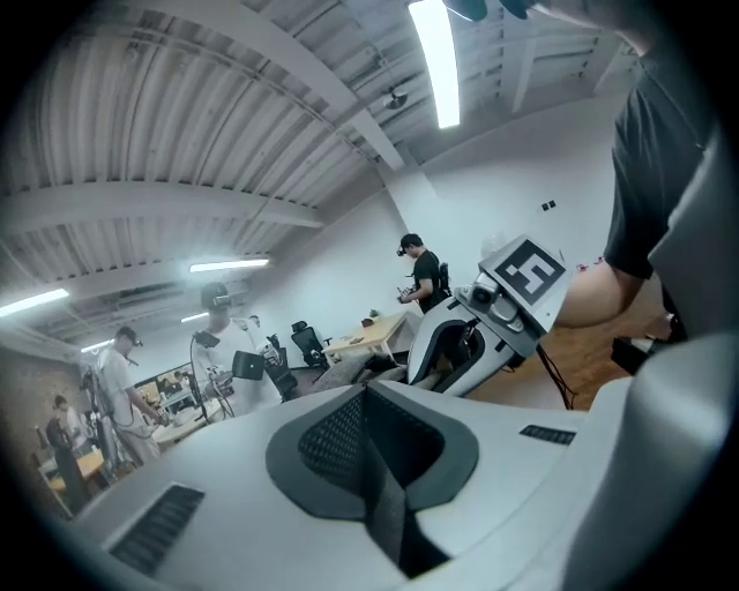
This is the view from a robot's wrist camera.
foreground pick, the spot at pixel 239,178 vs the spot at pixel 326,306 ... spot at pixel 239,178
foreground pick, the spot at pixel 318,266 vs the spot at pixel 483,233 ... spot at pixel 483,233
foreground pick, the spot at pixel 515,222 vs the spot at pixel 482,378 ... spot at pixel 482,378
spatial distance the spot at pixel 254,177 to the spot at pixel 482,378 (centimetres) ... 244
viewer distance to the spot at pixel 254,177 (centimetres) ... 159
